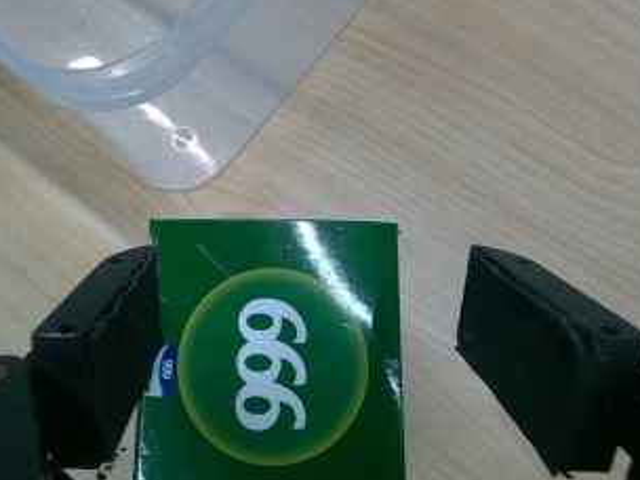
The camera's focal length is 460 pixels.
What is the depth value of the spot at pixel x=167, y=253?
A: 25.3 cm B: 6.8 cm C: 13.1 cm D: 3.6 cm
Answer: C
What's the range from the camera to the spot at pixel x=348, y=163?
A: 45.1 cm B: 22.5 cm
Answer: B
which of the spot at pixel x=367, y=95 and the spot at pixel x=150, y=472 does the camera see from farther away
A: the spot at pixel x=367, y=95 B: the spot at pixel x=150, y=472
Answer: A
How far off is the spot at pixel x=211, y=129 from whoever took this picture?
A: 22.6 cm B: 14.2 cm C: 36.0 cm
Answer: A
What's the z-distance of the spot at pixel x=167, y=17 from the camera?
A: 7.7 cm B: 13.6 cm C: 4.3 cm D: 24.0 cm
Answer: D
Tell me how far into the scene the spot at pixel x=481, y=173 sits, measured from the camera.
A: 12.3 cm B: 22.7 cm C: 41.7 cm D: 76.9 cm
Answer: B
